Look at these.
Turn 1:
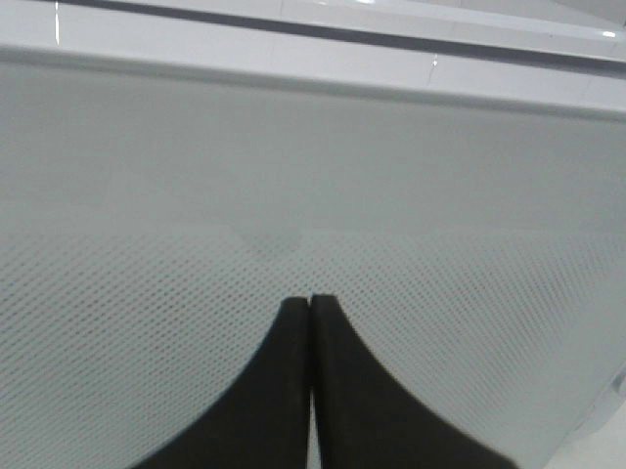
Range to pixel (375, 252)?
approximately 7.4 inches

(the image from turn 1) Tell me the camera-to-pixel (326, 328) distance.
approximately 3.9 inches

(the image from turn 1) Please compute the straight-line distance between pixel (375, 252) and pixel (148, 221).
approximately 3.3 inches

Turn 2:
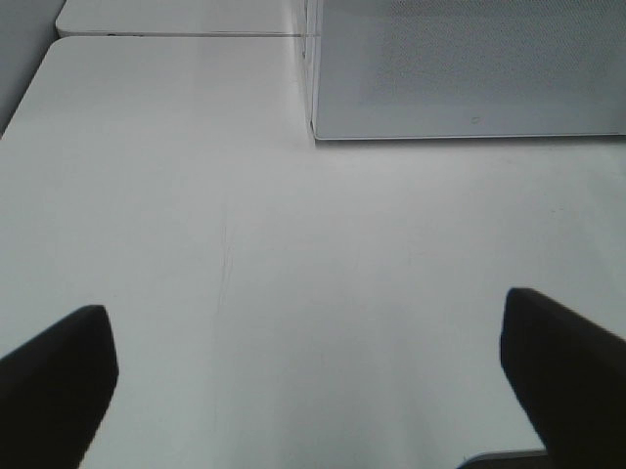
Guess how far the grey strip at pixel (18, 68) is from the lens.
approximately 24.8 inches

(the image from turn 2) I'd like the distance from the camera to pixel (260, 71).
approximately 25.1 inches

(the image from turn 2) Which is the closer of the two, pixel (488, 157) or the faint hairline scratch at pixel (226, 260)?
the faint hairline scratch at pixel (226, 260)

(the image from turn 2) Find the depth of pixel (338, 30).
approximately 17.0 inches

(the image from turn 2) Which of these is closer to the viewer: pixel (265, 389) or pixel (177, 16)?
pixel (265, 389)

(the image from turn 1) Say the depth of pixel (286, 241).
approximately 6.9 inches

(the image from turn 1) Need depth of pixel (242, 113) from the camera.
approximately 6.0 inches

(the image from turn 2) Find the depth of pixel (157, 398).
approximately 13.7 inches

